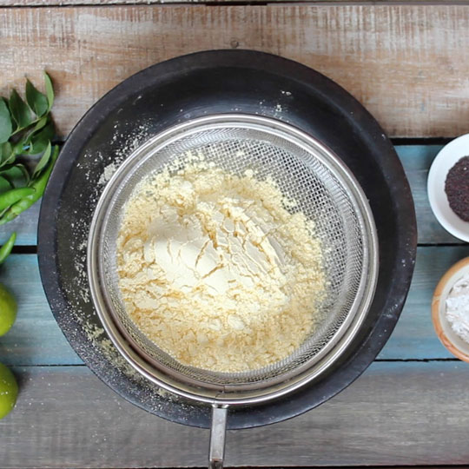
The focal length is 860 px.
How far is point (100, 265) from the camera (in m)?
0.652
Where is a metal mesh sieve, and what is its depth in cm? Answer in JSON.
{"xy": [313, 201], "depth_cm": 67.3}
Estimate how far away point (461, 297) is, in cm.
68.4
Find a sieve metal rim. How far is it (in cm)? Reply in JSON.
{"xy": [282, 379], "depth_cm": 65.0}
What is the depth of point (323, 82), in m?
0.647
